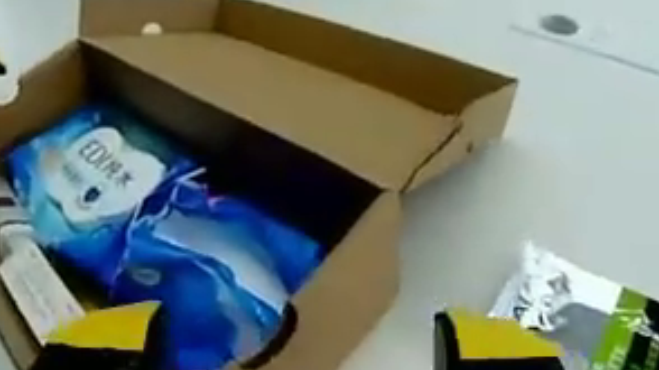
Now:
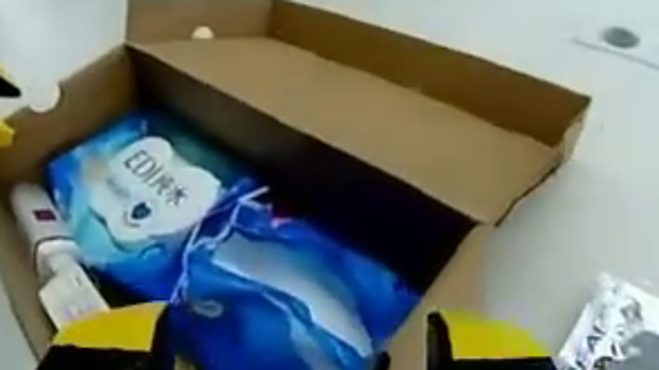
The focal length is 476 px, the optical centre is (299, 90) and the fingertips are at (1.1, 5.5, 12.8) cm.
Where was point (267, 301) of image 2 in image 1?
[198, 267]
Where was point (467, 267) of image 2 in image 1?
[373, 231]
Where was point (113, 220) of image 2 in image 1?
[67, 204]
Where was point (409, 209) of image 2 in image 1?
[326, 182]
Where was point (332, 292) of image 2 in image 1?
[255, 257]
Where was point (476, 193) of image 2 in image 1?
[386, 165]
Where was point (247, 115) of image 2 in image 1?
[189, 104]
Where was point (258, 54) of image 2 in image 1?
[203, 47]
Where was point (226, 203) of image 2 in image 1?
[166, 183]
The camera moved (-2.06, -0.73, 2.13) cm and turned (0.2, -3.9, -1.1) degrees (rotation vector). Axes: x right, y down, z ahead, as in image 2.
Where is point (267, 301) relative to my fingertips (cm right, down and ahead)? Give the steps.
In image 1: (198, 267)
Lens distortion: too large to triangulate
Depth by eye ≈ 18.1 cm
Right of the camera ≈ -1.3 cm
Down from the camera ≈ 8.6 cm
Offset = (right, down, depth) − fingertips = (-1.3, 8.6, 18.1) − (1.1, 5.5, 12.8) = (-2.4, 3.1, 5.3) cm
If I closed now, would that point be between the fingertips? no
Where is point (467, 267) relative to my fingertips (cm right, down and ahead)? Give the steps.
In image 1: (373, 231)
Lens distortion: too large to triangulate
Depth by eye ≈ 15.7 cm
Right of the camera ≈ 6.1 cm
Down from the camera ≈ 6.4 cm
Offset = (right, down, depth) − fingertips = (6.1, 6.4, 15.7) − (1.1, 5.5, 12.8) = (5.0, 0.9, 2.9) cm
If I closed now, would that point be between the fingertips? no
